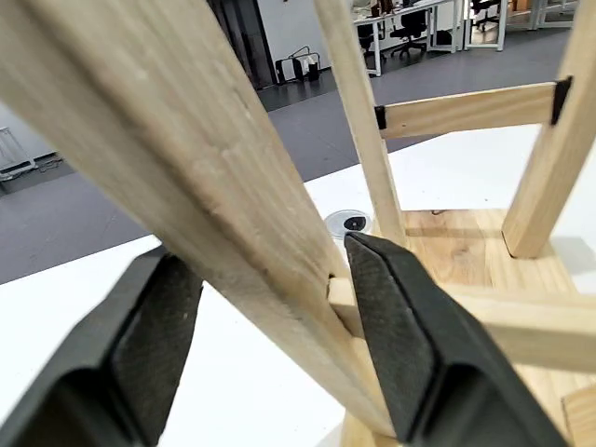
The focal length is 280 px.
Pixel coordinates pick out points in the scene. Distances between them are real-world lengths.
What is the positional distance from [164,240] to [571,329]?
109mm

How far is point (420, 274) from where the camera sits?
0.07 metres

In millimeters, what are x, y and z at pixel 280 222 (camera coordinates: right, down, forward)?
(-5, -4, 80)

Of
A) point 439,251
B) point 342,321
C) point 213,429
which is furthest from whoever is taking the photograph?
point 439,251

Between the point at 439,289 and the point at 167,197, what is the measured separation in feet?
0.21

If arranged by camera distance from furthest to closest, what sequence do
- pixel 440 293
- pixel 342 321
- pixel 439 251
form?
1. pixel 439 251
2. pixel 342 321
3. pixel 440 293

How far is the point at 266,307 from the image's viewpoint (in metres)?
0.08

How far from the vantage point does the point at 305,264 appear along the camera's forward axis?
0.287ft

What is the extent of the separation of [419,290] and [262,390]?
199mm

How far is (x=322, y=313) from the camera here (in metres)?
0.09

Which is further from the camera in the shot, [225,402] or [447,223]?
[447,223]

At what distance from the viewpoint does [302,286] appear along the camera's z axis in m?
0.08

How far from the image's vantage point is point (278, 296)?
0.08 meters

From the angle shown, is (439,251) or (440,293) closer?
(440,293)

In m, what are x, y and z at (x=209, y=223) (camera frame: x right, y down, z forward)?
(-0.020, -0.003, 0.064)

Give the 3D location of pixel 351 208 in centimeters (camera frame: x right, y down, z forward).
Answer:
(7.7, -4.0, 39.4)

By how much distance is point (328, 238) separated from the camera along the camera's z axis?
0.369ft

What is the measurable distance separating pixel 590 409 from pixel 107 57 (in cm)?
26.3

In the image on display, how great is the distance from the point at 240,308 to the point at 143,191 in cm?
4.1

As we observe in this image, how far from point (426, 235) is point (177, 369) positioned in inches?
11.34

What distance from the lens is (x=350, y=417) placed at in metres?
0.18

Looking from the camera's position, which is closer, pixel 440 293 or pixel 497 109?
pixel 440 293

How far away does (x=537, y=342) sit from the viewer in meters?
0.08
